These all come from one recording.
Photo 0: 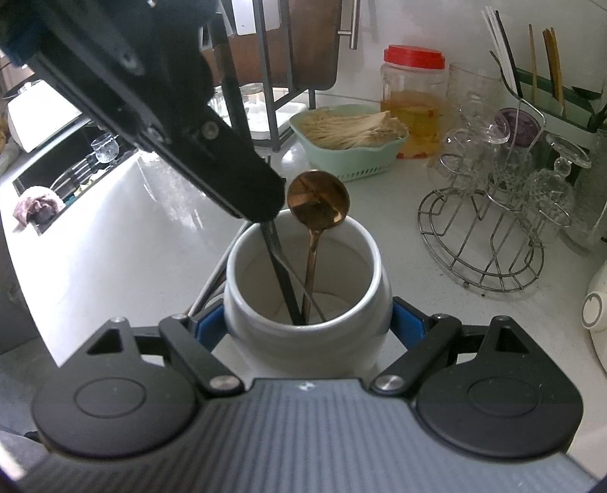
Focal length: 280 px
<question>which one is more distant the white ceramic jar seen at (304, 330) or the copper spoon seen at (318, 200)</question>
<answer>The copper spoon, by depth.</answer>
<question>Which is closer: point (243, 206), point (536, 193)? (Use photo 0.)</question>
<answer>Point (243, 206) is closest.</answer>
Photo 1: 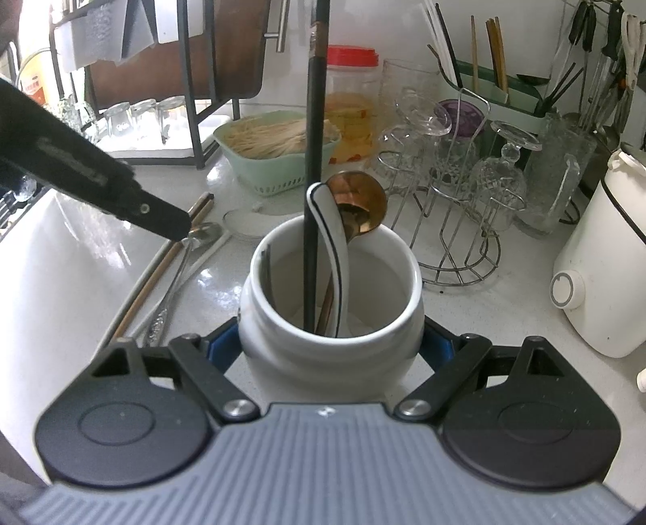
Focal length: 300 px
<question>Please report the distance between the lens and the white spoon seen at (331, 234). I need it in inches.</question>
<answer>I'd estimate 4.2 inches.</answer>
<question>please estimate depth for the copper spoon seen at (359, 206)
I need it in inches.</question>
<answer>I'd estimate 4.5 inches.</answer>
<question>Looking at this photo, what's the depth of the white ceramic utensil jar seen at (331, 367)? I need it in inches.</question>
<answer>The depth is 3.4 inches.</answer>
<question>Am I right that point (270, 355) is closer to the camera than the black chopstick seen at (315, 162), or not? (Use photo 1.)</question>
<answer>yep</answer>
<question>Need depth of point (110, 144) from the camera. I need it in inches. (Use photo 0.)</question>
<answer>Roughly 22.7 inches from the viewpoint.</answer>
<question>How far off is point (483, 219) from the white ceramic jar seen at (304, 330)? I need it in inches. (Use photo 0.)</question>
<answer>About 12.1 inches apart.</answer>
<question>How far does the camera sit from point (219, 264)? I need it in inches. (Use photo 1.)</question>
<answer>Maybe 10.8 inches.</answer>
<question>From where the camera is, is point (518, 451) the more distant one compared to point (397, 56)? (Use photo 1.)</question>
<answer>nope</answer>
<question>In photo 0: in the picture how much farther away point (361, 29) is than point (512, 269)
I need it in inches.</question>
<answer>Estimated 5.2 inches.</answer>
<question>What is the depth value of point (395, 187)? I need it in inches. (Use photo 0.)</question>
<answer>Roughly 14.0 inches.</answer>
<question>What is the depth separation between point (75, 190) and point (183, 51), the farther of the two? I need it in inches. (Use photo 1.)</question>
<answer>Point (183, 51) is farther by 8.2 inches.</answer>
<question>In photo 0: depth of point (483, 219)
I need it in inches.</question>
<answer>Point (483, 219) sits about 11.8 inches away.</answer>
